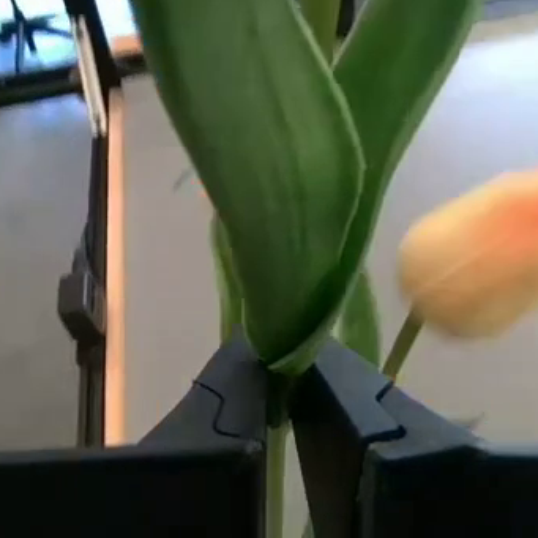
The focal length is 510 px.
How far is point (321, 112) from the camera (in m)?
0.07
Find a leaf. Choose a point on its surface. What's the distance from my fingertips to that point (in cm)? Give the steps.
Where the fingertips would meet: at (292, 342), depth ≈ 10.9 cm
Leaf: at (248, 89), depth ≈ 6.8 cm
Forward = object depth − fingertip depth = 6.8 − 10.9 = -4.1 cm
Right of the fingertips ≈ -1.0 cm
Down from the fingertips ≈ -4.0 cm
Straight-line distance = √(forward² + right² + down²) = √((-4.1)² + (-1.0)² + (-4.0)²) = 5.8 cm
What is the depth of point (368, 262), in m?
0.50
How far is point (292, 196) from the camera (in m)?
0.08
